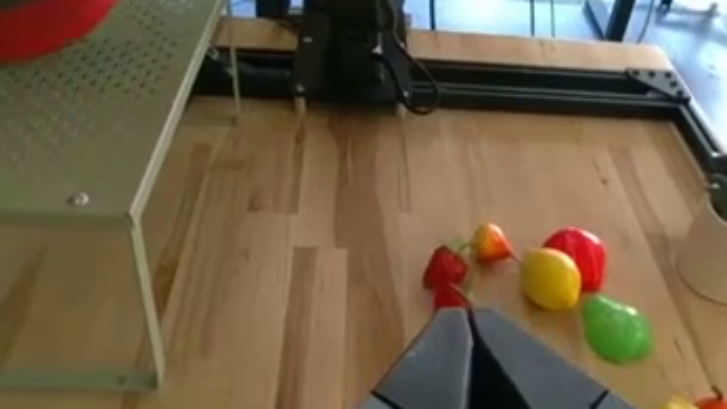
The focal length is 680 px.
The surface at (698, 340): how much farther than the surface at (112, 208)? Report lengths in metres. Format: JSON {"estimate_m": 0.14}
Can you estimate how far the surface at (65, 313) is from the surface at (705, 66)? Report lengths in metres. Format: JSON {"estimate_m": 2.75}
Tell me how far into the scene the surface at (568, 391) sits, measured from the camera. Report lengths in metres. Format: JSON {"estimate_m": 0.07}
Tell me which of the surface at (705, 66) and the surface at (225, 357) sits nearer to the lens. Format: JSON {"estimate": "surface at (225, 357)"}
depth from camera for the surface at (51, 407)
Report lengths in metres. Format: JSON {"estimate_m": 0.44}
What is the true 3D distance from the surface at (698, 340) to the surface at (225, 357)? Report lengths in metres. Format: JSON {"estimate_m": 0.36}
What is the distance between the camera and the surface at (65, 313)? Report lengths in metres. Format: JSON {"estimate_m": 0.50}
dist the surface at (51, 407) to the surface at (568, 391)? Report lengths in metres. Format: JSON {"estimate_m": 0.44}
